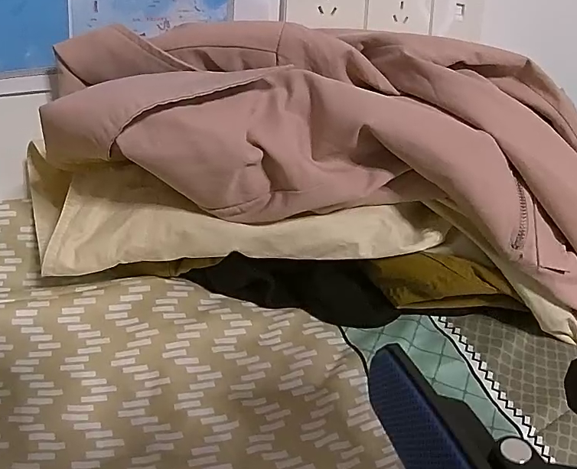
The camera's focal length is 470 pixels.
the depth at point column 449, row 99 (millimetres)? About 251 mm.
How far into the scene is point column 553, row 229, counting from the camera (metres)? About 0.265 m.
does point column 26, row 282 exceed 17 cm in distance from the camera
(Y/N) Y.
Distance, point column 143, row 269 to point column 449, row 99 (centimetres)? About 23.5 cm.
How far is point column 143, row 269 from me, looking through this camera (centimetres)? About 33.0 cm.
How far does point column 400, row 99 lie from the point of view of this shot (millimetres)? About 260 mm.
